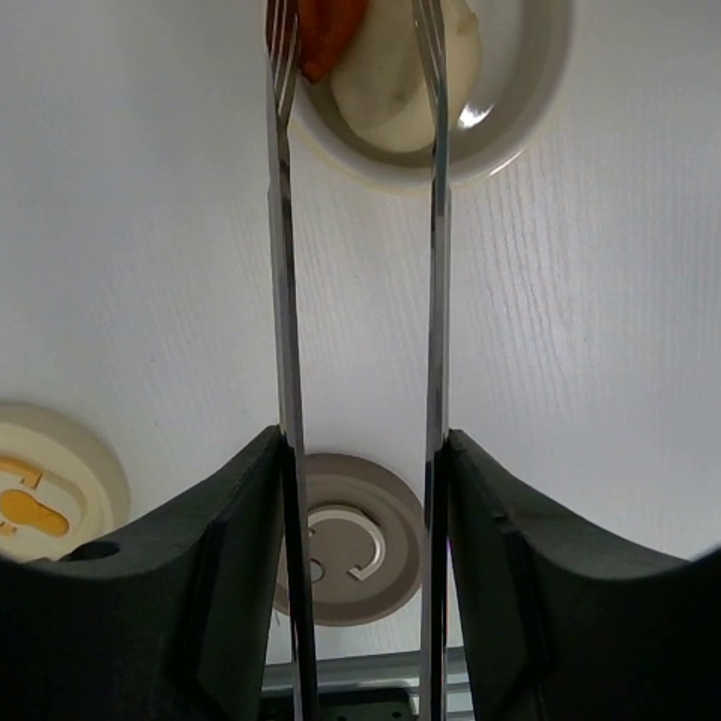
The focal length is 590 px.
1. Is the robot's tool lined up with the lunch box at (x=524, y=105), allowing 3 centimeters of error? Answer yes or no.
no
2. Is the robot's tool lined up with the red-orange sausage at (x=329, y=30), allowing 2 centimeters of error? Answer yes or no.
no
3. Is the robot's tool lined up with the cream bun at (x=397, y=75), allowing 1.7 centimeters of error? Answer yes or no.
no
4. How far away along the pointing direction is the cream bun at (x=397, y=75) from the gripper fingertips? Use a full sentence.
Measured along the approach axis, the fingertips are short of the cream bun at (x=397, y=75) by 13.1 centimeters.
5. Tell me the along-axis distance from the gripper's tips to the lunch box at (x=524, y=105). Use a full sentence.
Along where the gripper points, the separation between its tips and the lunch box at (x=524, y=105) is 13.5 centimeters.
